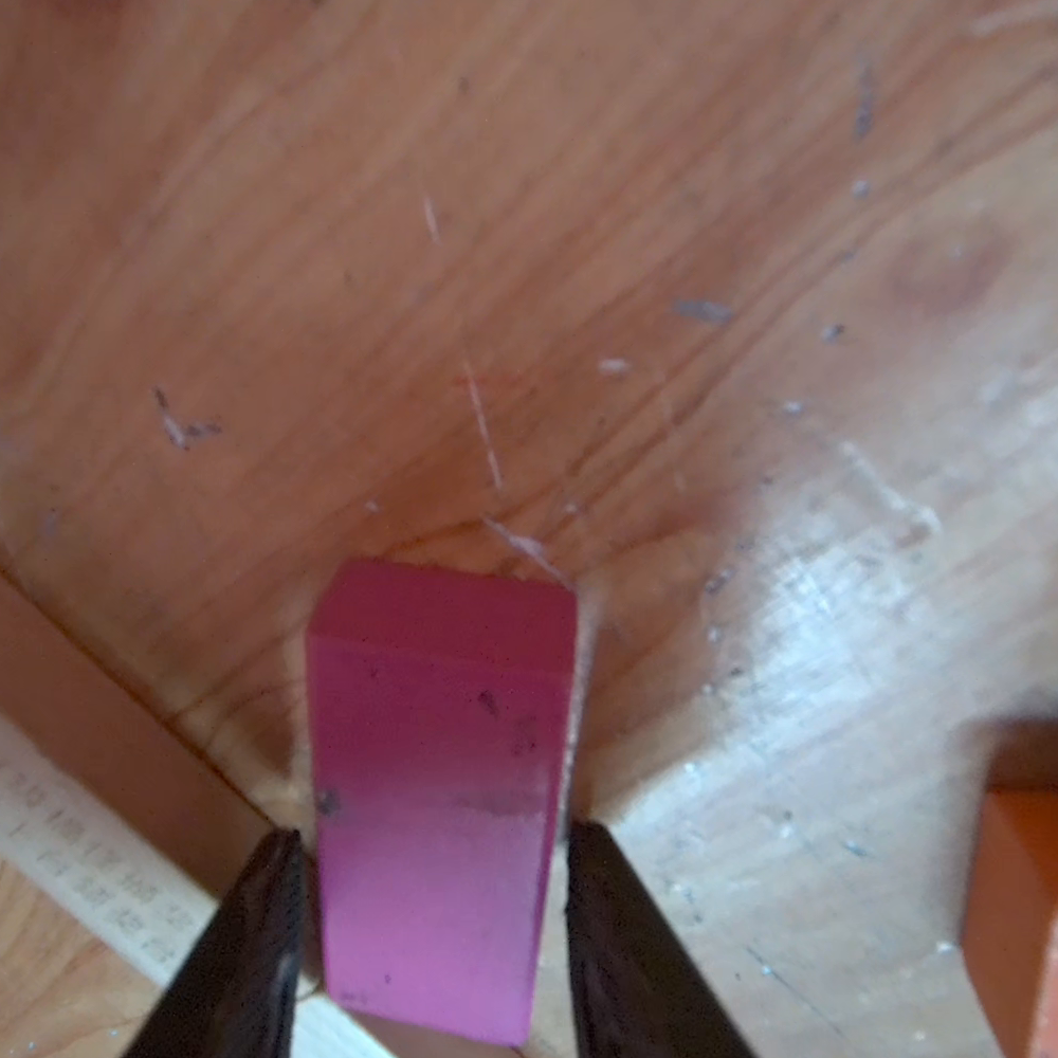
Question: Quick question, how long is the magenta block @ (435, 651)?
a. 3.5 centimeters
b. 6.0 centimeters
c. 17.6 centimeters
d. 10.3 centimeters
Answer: b.

